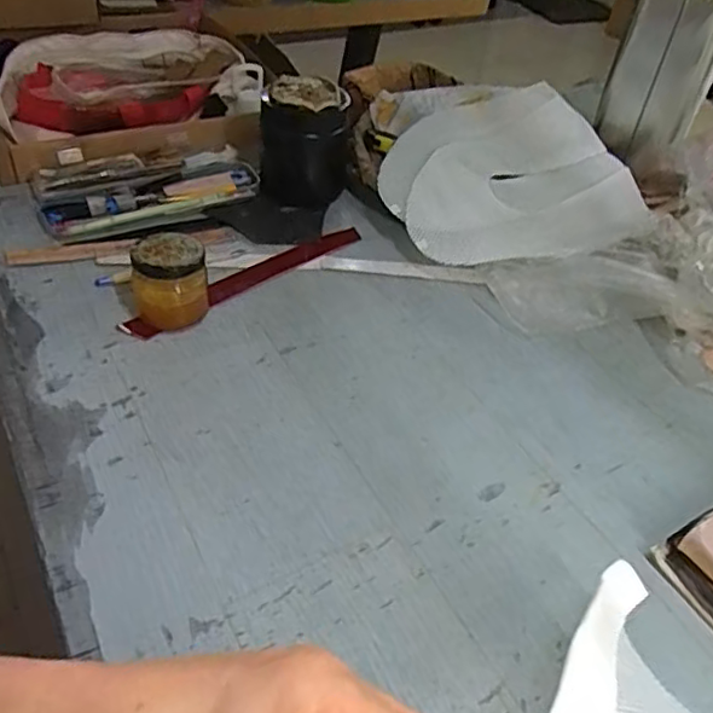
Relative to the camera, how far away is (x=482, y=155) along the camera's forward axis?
2.443 feet

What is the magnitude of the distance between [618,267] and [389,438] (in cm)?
27.6

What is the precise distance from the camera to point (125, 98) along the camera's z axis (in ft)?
2.616

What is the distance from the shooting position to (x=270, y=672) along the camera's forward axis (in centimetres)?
23.3

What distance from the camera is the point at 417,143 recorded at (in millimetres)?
726

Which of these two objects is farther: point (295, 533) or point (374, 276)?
point (374, 276)

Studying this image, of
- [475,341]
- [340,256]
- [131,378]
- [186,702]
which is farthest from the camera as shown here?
[340,256]

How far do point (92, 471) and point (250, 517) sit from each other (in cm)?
11.7

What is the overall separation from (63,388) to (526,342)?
391mm

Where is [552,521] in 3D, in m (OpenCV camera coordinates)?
(0.139, 0.116, 0.500)

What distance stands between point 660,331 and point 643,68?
35.3cm

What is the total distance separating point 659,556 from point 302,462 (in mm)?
253

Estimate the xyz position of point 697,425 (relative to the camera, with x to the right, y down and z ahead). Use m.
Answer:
(0.283, 0.057, 0.580)

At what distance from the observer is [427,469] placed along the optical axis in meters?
0.521

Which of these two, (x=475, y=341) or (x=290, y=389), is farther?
(x=475, y=341)

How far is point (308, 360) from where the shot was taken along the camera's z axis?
0.589 meters

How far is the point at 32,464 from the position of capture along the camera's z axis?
1.615ft

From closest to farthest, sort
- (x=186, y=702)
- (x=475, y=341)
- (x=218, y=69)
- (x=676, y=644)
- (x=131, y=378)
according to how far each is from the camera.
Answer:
(x=186, y=702) < (x=676, y=644) < (x=131, y=378) < (x=475, y=341) < (x=218, y=69)

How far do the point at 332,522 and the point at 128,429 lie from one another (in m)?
0.168

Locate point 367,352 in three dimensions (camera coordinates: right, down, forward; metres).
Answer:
(0.010, -0.004, 0.598)

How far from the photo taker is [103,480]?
19.31 inches

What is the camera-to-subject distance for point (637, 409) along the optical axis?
0.585 m
